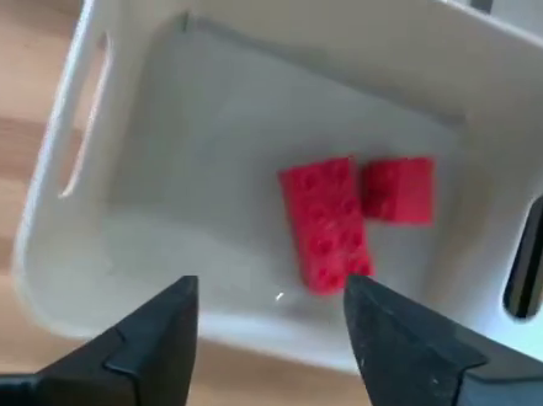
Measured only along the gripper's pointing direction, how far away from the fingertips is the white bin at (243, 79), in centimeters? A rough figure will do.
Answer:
12 centimeters more.
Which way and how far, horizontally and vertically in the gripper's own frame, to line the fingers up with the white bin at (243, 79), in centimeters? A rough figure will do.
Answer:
You'd move 1 centimeter to the left and 5 centimeters up.
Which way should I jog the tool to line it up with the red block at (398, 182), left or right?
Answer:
Right, no doubt.
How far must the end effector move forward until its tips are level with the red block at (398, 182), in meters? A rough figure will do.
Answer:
0.09 meters from the fingertips.
